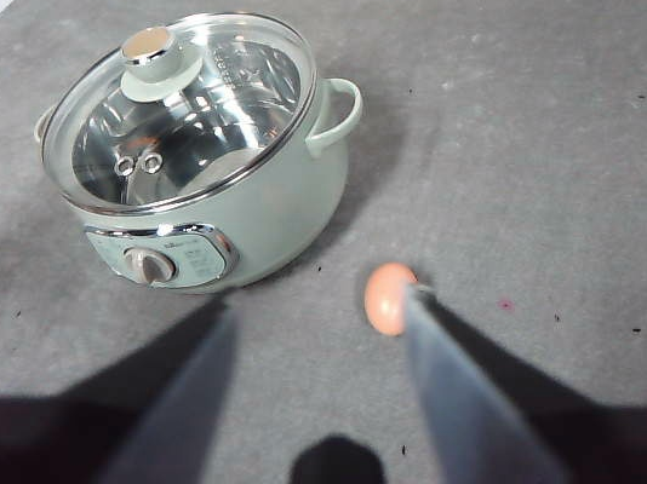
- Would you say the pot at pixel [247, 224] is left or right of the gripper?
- left
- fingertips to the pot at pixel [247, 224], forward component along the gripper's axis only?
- 26.0 cm
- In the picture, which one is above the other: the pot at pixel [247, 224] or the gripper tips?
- the pot at pixel [247, 224]
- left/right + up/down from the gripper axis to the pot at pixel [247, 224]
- 6.2 cm left / 9.9 cm down
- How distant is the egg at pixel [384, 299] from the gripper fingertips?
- 28.4 cm
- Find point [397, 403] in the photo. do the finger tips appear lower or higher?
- higher
